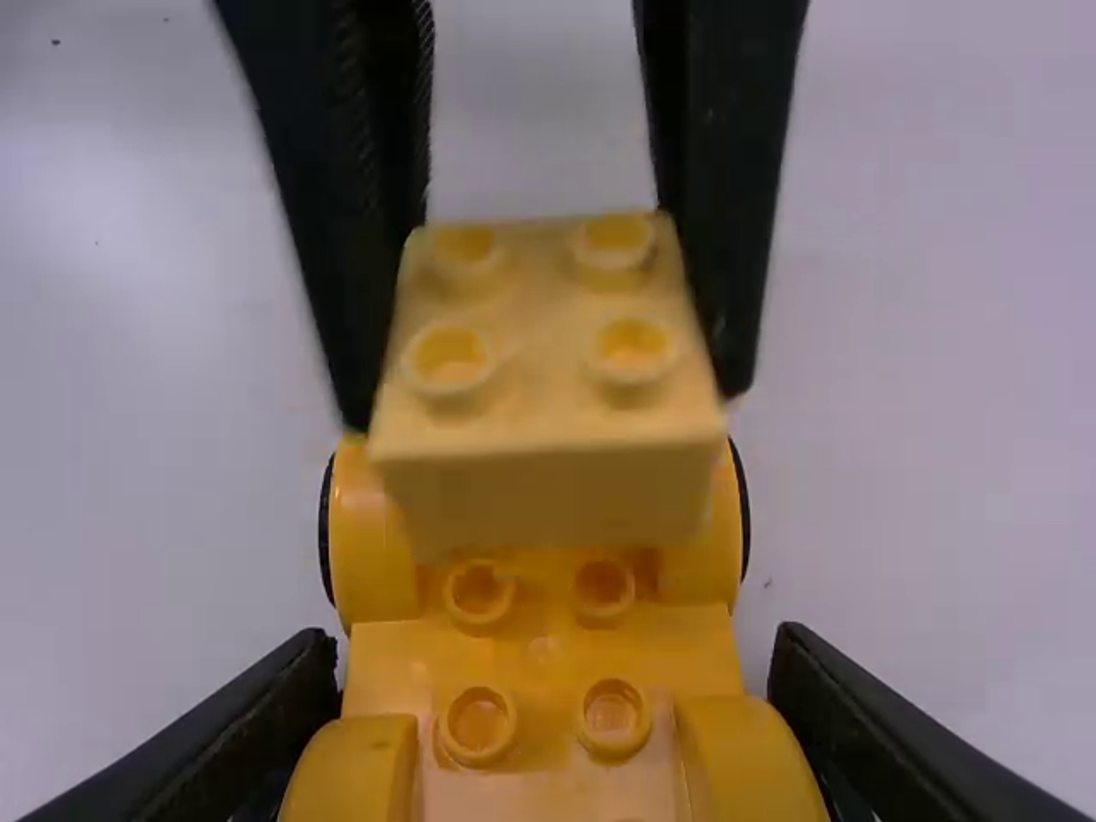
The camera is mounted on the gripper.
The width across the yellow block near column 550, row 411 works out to 1.3 in.
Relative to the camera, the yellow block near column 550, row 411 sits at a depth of 2.5 in.
